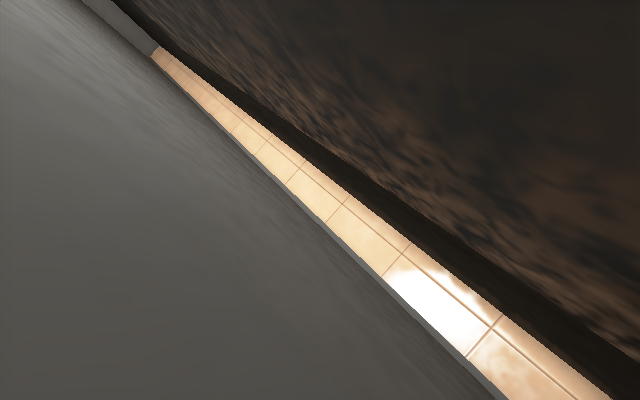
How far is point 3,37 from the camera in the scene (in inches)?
9.21

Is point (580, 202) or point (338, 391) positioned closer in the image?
point (580, 202)

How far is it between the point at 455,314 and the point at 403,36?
2.747 ft

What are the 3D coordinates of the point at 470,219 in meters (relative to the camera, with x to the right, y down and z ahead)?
(0.135, 0.017, 0.255)

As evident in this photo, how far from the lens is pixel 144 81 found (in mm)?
753

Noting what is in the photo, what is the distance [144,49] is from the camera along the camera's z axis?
9.184 ft

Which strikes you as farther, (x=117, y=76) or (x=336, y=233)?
(x=336, y=233)

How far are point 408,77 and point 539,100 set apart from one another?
0.204ft

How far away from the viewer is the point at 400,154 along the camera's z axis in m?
0.249

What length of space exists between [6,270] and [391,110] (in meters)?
0.193

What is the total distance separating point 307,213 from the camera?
1157mm

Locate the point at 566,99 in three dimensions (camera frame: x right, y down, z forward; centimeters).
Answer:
(7.9, -3.2, 9.2)

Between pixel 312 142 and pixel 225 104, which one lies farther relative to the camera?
pixel 225 104

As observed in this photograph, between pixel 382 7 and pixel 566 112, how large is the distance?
0.260ft

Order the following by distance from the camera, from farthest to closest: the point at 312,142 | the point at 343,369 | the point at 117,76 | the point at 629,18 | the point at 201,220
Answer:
1. the point at 312,142
2. the point at 117,76
3. the point at 201,220
4. the point at 343,369
5. the point at 629,18

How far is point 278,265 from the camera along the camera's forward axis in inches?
10.73

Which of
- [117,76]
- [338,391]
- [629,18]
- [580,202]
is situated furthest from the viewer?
[117,76]

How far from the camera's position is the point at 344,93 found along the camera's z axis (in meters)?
0.227

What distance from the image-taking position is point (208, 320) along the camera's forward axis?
0.415ft

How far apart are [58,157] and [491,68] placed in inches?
8.00

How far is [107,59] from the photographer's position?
1.905 ft

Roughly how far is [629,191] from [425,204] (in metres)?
0.223

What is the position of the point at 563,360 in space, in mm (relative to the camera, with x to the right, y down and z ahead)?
(555, 366, 648)
